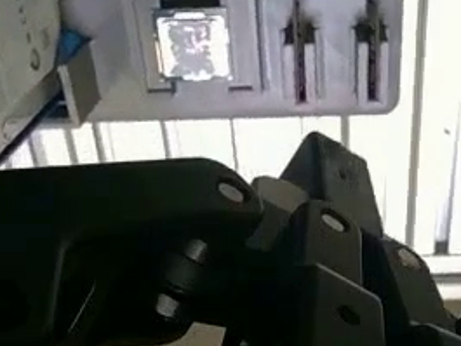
the small square silver processor chip est. width	3.6 centimeters
distance from camera to the small square silver processor chip	34.0 centimeters
